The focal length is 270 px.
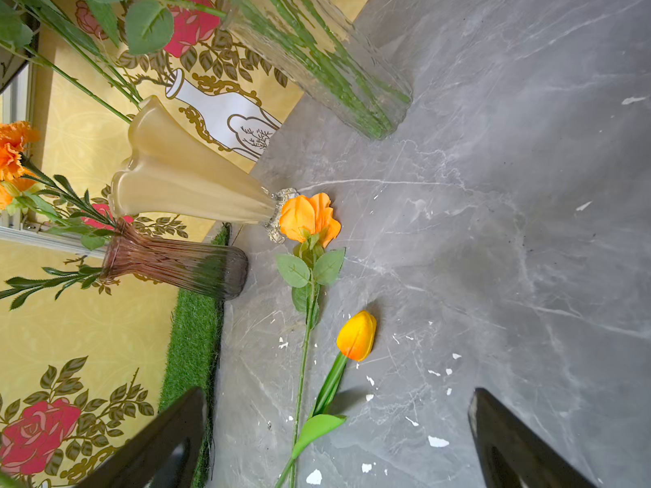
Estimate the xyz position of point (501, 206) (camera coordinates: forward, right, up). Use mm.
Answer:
(214, 140, 28)

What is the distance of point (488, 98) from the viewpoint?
249mm

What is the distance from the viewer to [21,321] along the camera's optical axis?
651 mm

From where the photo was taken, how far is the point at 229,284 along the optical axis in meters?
0.51

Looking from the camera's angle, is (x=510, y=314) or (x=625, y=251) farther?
(x=510, y=314)

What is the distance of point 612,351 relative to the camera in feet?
0.49

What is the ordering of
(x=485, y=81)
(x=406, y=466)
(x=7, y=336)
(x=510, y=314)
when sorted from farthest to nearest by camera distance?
(x=7, y=336) > (x=485, y=81) > (x=406, y=466) > (x=510, y=314)

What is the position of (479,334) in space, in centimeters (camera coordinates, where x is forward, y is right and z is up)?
(20.2, 11.5, -6.3)

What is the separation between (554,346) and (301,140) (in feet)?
1.48

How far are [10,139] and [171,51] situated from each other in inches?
11.49

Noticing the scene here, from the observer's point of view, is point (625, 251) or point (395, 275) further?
point (395, 275)

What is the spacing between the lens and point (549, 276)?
18.0 cm

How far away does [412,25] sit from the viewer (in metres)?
0.36

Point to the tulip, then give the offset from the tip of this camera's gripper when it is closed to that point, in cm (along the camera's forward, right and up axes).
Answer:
[357,335], offset (16.0, 2.7, -2.9)

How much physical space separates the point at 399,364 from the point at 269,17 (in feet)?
0.96

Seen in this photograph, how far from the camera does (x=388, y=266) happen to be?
0.920 ft

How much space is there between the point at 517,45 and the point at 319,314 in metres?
0.32

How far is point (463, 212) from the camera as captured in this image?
0.778 feet
